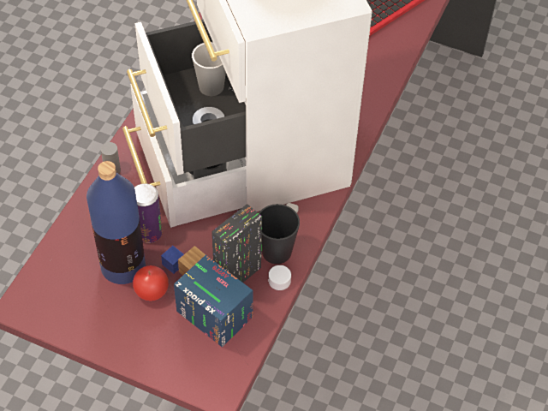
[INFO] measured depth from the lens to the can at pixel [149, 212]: 2.14 metres.
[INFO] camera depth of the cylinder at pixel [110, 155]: 2.26 metres.
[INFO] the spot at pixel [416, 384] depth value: 3.01 metres.
